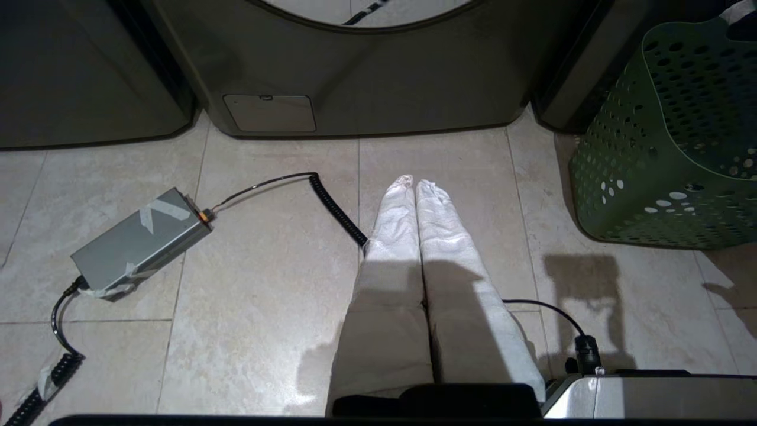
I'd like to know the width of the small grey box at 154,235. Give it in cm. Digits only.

11.1

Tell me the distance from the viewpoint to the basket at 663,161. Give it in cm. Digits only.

50.8

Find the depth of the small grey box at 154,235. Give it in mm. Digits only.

698

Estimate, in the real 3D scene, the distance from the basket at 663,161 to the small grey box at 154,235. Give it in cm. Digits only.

80.9

